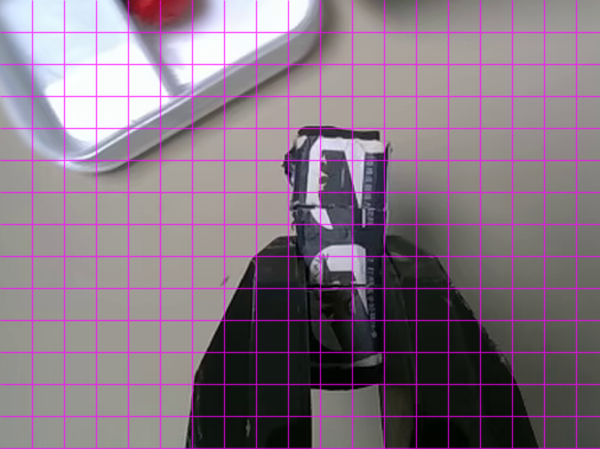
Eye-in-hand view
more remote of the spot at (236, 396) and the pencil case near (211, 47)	pencil case near (211, 47)
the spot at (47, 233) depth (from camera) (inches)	6.9
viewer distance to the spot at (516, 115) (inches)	6.7
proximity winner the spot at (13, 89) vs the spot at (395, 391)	spot at (395, 391)
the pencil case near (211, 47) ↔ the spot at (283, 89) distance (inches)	0.9
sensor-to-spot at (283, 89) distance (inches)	6.8
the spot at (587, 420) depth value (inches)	6.6
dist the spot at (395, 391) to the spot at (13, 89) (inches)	5.3
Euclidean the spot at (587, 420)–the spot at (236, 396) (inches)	4.8
